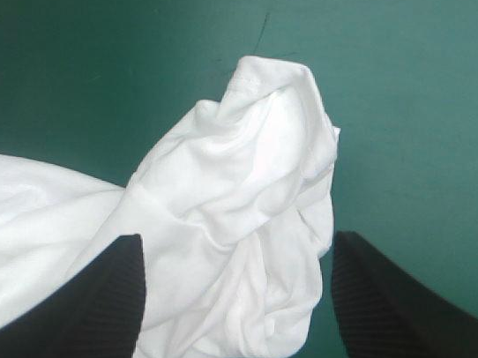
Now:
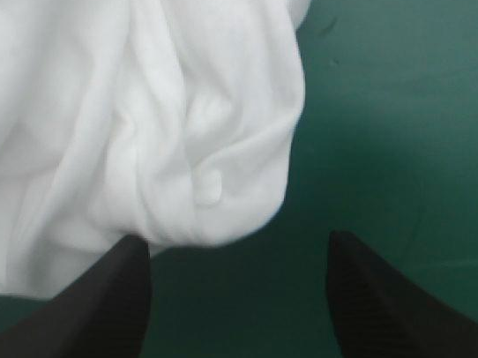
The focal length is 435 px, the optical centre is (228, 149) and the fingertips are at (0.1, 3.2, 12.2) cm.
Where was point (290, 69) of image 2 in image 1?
[315, 280]
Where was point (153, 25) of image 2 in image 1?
[257, 257]
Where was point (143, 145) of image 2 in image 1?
[244, 308]
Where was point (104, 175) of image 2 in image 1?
[225, 321]
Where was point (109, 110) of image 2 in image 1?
[233, 293]
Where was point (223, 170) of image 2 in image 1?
[276, 320]
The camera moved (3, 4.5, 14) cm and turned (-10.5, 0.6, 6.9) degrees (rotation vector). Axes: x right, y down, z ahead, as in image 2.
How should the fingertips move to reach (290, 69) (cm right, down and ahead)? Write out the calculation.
Same point in image 1: (315, 280)
Lens distortion: small
Without the rotation = (315, 280) rotated by (10.5, -0.6, -6.9) degrees = (317, 186)
Parallax in y = 186 − 69 = 117 px
Pixels from centre = 186 − 149 = 37 px
Depth = (focal length × move down − pixels from centre × move ahead) ÷ parallax = (435 × 4.5 − 37 × 14) ÷ 117 = (1957.5 − 518) ÷ 117 = 1439.5 ÷ 117 = 12.3 cm
Right of the camera = (x − centre x) × depth ÷ focal length = (290 − 228) × 12.3 ÷ 435 = 1.8 cm
Down from the camera = (y − centre y) × depth ÷ focal length = (69 − 149) × 12.3 ÷ 435 = -2.3 cm
Offset = (right, down, depth) − fingertips = (1.8, -2.3, 12.3) − (0.1, 3.2, 12.2) = (1.7, -5.5, 0.1) cm
Would closing now pinch that exact spot? no
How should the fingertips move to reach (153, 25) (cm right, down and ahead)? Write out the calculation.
Same point in image 1: (257, 257)
Lens distortion: small
Without the rotation = (257, 257) rotated by (10.5, -0.6, -6.9) degrees = (259, 171)
Parallax in y = 171 − 25 = 146 px
Pixels from centre = 171 − 149 = 22 px
Depth = (focal length × move down − pixels from centre × move ahead) ÷ parallax = (435 × 4.5 − 22 × 14) ÷ 146 = (1957.5 − 308) ÷ 146 = 1649.5 ÷ 146 = 11.3 cm
Right of the camera = (x − centre x) × depth ÷ focal length = (153 − 228) × 11.3 ÷ 435 = -1.9 cm
Down from the camera = (y − centre y) × depth ÷ focal length = (25 − 149) × 11.3 ÷ 435 = -3.2 cm
Offset = (right, down, depth) − fingertips = (-1.9, -3.2, 11.3) − (0.1, 3.2, 12.2) = (-2.0, -6.4, -0.9) cm
Would closing now pinch that exact spot? no
